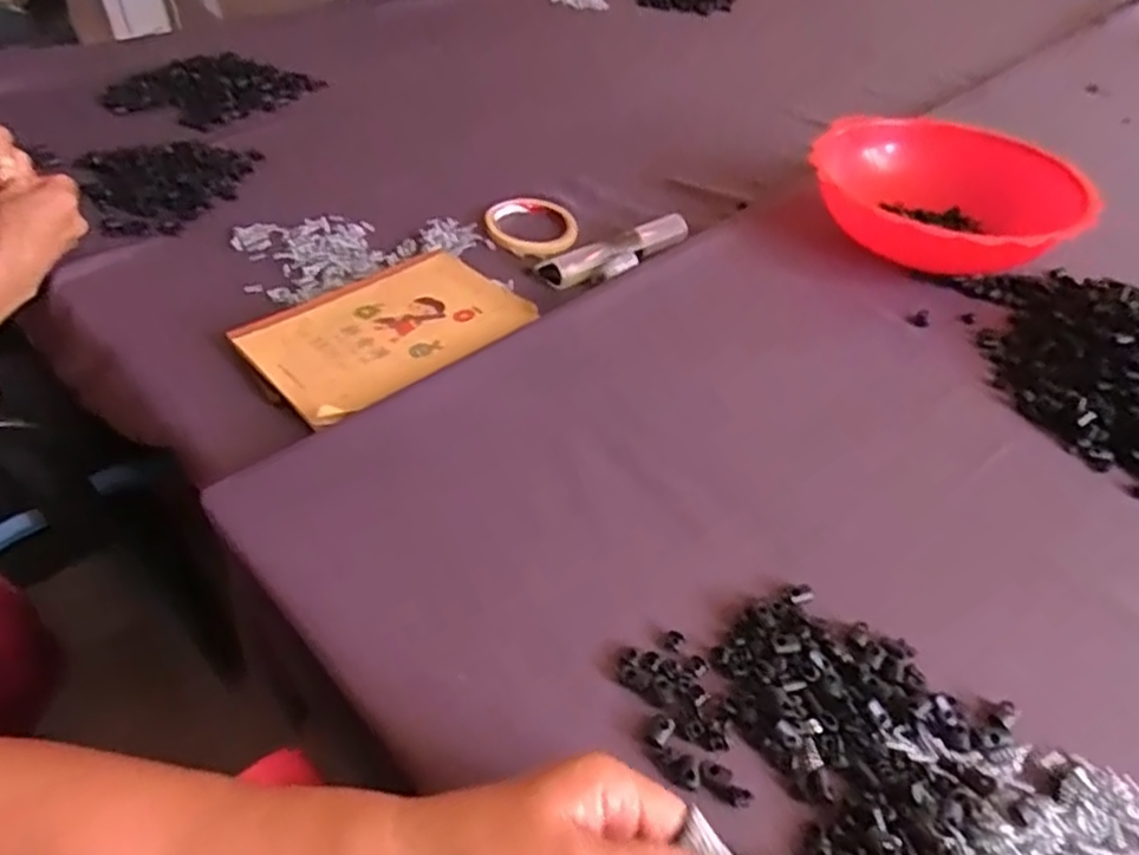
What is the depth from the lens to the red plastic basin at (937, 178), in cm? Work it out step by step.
Opposite edges: (808, 158), (1099, 216)
Physical size across the line of sight ≈ 28.8 cm
Size in the image = √((1099 − 808)² + (216 − 158)²) = 297 px
Focal length ≈ 760 px
Distance = focal length × physical size ÷ size in the image = 760 × 28.8 ÷ 297 = 73.7 cm
